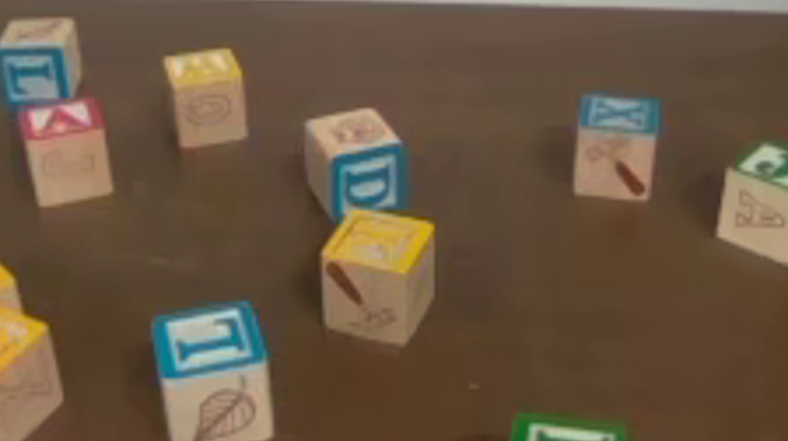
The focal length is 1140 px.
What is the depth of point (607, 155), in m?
0.459
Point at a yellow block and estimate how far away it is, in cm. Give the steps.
Position in the image: (379, 243)
Edges: (333, 233), (427, 248)
Size in the image = sqrt((427 - 333)**2 + (248 - 233)**2) = 95 px
Physical size ~ 3.2 cm
Distance from the camera = focal length * physical size / size in the image = 1140 * 3.2 / 95 = 38.4 cm
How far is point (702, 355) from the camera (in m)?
0.380
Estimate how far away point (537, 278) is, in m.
0.418
